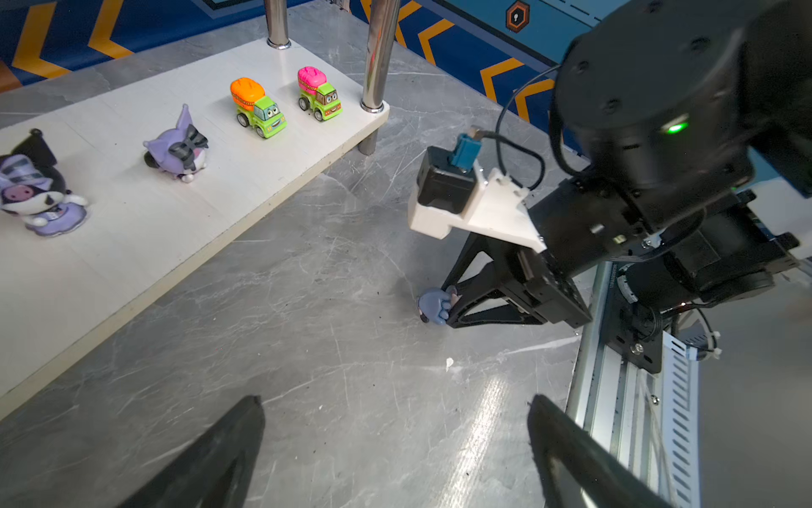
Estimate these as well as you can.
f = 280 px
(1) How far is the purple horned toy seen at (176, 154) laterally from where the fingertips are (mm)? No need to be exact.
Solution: 170 mm left
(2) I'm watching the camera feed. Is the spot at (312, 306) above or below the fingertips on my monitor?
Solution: above
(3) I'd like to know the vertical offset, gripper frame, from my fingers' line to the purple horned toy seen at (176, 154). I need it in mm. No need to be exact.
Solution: 50 mm up
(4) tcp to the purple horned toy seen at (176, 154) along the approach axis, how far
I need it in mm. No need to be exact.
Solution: ~164 mm
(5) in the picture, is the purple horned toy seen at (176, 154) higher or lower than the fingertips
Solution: higher
